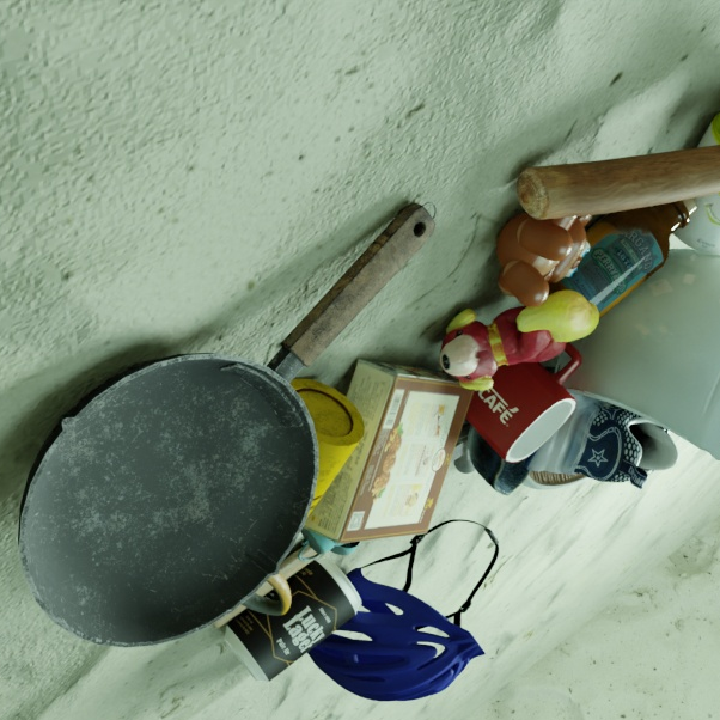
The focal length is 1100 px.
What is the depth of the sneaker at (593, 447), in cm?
115.2
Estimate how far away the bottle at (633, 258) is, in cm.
97.6
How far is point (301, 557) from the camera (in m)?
1.08
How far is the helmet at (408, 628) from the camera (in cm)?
123.1
